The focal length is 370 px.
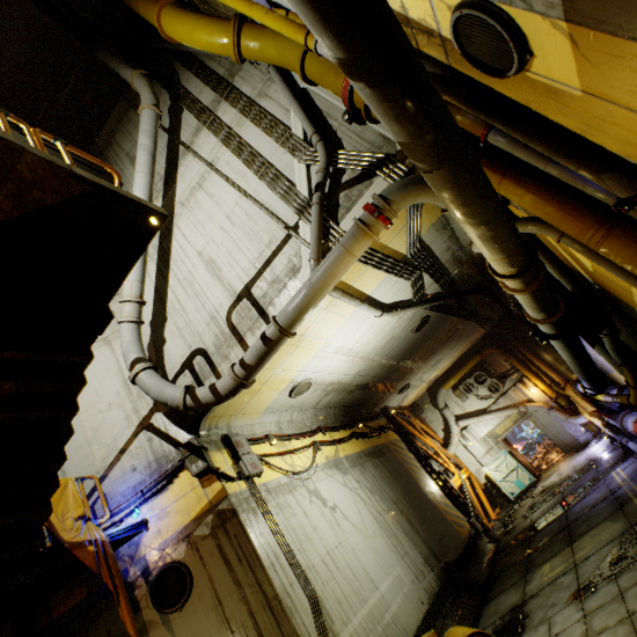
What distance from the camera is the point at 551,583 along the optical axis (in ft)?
28.8

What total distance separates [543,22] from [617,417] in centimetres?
1596

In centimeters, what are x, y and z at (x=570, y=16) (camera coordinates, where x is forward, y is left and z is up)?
(264, -177, 214)

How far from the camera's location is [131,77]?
1045 centimetres

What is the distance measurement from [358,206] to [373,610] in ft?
29.3

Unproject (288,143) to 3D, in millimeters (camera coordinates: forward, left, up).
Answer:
(8631, 714, 4171)

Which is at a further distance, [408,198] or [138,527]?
[138,527]

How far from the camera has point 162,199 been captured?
11.1 metres

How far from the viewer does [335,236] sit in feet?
25.0

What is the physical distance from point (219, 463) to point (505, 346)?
18.4m

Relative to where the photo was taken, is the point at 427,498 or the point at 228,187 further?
the point at 427,498

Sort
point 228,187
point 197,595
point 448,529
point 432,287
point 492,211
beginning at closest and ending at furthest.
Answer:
point 492,211 < point 197,595 < point 228,187 < point 432,287 < point 448,529

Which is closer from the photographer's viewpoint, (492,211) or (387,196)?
(492,211)

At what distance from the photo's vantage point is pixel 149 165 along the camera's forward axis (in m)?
9.82

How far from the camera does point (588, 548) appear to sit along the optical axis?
893 cm

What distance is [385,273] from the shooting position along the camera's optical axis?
947 cm

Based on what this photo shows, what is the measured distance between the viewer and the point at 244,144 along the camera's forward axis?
30.9 feet

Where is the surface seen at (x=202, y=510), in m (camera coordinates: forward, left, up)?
(8.06, 2.54, -4.14)

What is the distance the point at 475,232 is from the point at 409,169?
10.1 ft

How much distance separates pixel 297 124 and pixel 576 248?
20.9 ft

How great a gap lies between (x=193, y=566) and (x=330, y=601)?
295cm

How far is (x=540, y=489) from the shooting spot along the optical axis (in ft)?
59.4

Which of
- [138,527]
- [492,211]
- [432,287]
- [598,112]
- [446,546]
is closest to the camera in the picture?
[598,112]
